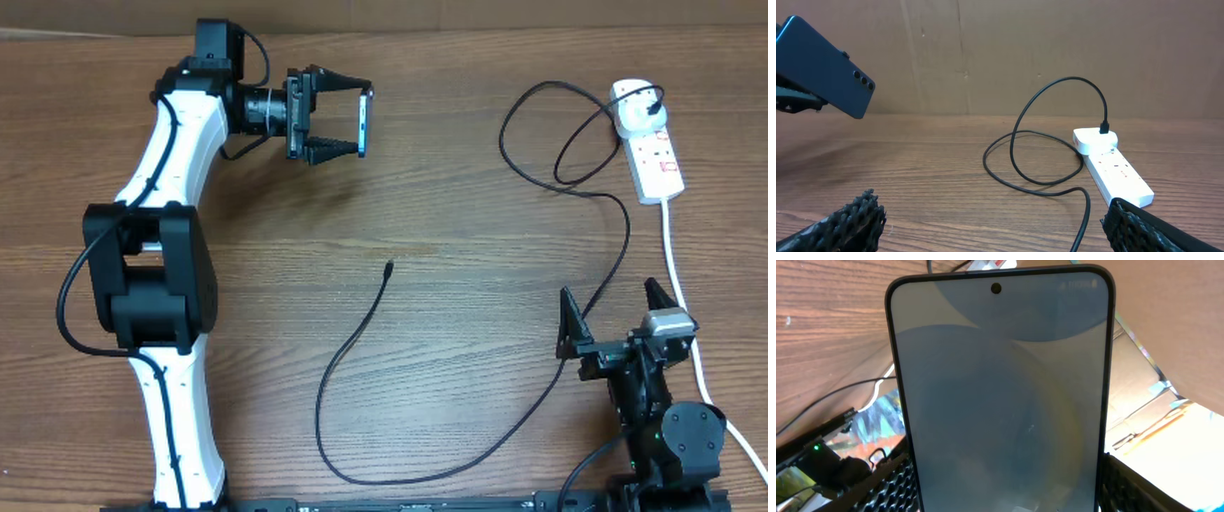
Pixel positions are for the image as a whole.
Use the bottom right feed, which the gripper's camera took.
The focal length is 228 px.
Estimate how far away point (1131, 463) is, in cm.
103.2
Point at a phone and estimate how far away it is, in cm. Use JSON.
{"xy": [1000, 393], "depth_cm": 8.4}
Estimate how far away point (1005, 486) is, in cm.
9.5
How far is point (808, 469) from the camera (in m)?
0.46
